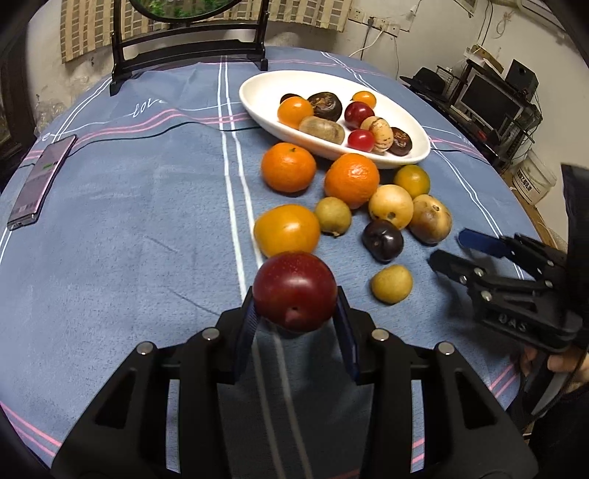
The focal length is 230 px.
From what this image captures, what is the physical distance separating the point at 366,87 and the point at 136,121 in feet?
1.19

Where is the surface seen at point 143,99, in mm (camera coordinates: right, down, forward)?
(-238, -212, 249)

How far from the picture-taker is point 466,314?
5.56 inches

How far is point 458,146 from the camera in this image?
0.33 m

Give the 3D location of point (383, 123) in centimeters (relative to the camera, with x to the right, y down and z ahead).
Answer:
(9.6, -11.9, 21.0)

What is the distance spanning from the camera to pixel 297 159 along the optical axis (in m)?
0.17

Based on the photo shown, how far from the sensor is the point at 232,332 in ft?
0.26

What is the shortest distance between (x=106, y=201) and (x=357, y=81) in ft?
1.66

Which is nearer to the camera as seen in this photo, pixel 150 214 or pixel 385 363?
pixel 385 363

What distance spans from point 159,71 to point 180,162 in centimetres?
37.5

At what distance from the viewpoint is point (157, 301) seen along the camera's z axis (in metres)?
0.12

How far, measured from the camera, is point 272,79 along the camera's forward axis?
0.927 feet

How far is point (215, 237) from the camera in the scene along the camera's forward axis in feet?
0.49

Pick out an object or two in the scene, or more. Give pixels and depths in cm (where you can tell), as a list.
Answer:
- monitor (489,99)
- orange persimmon (286,228): 12.8 cm
- dark red plum (294,289): 9.2 cm
- phone (42,181)
- small yellow fruit (391,283): 13.0 cm
- white oval plate (257,92): 25.6 cm

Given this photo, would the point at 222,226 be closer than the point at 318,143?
Yes

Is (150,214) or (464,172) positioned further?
(464,172)

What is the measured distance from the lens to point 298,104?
201 mm

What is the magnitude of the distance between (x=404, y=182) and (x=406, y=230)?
45mm
